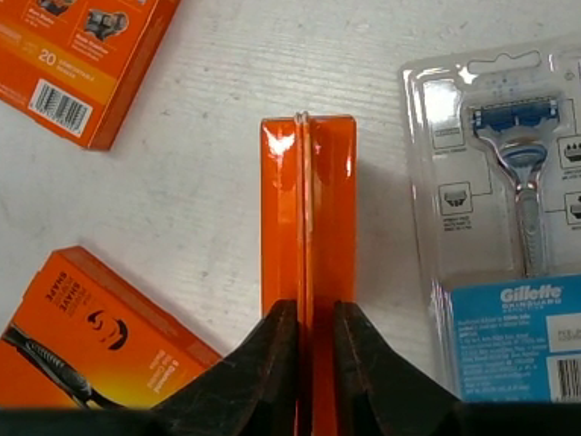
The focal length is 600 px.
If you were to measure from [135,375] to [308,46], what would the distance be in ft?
0.656

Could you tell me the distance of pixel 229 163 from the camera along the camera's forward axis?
33.3cm

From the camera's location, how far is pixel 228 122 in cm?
33.2

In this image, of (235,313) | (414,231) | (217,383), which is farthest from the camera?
(235,313)

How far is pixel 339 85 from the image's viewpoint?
0.318 metres

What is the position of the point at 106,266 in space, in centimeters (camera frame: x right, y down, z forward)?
(-10.6, 2.8, 35.1)

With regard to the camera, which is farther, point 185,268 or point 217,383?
point 185,268

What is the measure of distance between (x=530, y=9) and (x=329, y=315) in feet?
0.747

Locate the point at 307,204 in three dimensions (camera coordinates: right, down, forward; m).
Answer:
(0.004, -0.003, 0.140)

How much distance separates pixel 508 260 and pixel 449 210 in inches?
1.56

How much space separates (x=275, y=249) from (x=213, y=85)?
0.673 feet

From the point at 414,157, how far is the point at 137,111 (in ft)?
0.518

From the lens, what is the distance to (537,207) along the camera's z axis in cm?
29.5

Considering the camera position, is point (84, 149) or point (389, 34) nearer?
point (389, 34)

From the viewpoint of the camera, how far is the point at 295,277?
14.4 centimetres

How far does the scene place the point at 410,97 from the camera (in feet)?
1.016

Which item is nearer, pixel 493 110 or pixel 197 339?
pixel 493 110

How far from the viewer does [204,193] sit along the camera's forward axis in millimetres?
338

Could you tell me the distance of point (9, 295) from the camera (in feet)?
1.209

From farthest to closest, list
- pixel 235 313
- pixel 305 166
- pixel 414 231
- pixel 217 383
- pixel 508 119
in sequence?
1. pixel 235 313
2. pixel 414 231
3. pixel 508 119
4. pixel 305 166
5. pixel 217 383

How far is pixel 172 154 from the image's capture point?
1.117ft

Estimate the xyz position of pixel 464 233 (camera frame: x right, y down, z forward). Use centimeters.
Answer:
(9.1, 0.8, 30.6)

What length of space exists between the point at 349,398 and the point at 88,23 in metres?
0.291
